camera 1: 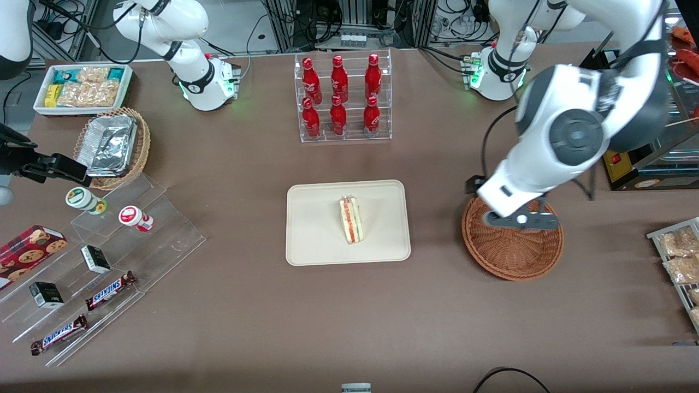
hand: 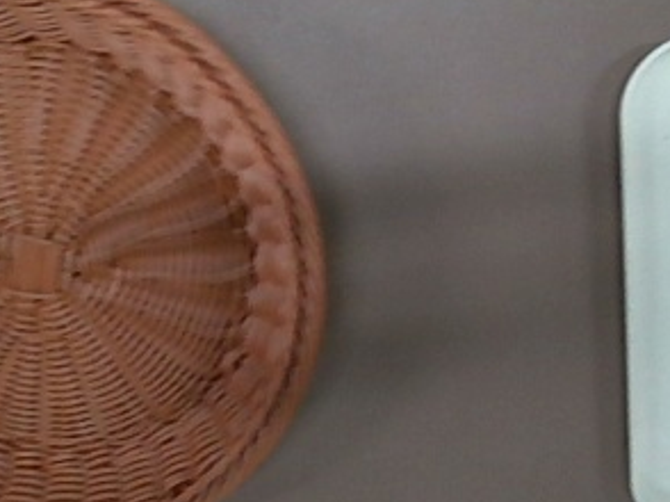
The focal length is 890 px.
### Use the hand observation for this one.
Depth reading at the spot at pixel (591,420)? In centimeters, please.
around 48.8 centimetres

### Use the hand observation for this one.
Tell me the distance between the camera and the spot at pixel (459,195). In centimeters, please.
around 45.9 centimetres

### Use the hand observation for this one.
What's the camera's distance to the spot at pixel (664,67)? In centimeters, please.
around 44.3 centimetres

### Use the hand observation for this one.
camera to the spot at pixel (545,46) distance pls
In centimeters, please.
around 44.3 centimetres

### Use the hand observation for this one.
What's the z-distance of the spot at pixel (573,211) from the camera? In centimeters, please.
around 46.1 centimetres

